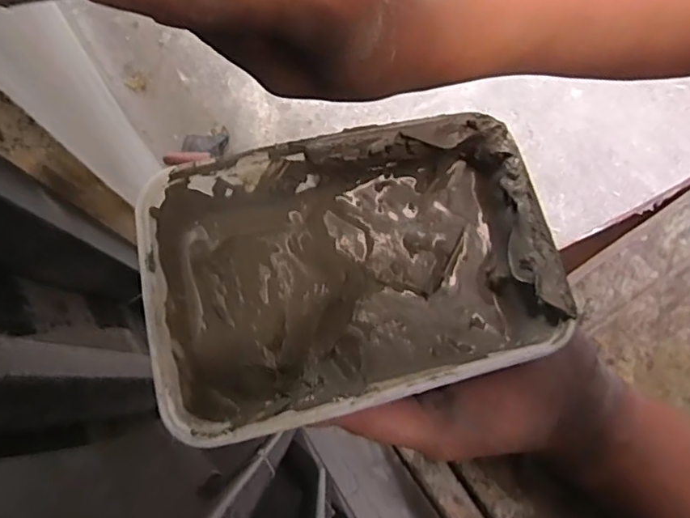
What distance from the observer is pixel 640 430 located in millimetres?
277

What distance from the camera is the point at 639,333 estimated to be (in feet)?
1.104

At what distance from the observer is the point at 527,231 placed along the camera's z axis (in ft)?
0.837

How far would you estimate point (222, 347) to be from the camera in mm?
260

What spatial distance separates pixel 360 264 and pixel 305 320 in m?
0.038

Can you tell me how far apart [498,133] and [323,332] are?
123 mm

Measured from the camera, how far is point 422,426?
24.8 centimetres

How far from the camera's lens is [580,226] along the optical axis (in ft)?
3.849

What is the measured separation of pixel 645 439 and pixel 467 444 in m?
0.093

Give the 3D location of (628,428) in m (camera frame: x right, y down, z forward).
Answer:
(0.134, 0.080, 0.276)

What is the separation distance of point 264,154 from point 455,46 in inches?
5.01

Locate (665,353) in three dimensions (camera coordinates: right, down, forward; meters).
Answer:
(0.184, 0.054, 0.335)

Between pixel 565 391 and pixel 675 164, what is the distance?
1179mm

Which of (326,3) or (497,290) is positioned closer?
(326,3)

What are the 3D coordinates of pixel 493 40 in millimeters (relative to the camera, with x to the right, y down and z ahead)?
(79, -117, 311)

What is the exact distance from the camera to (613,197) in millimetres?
1195

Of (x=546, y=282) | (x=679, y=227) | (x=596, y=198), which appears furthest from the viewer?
(x=596, y=198)

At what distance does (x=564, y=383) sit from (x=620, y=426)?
38mm

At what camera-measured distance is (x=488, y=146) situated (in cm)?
27.3

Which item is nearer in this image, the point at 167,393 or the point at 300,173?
the point at 167,393

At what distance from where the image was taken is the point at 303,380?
0.849ft

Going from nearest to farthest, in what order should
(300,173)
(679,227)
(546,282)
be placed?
(546,282) < (300,173) < (679,227)

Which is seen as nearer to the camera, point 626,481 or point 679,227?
point 626,481
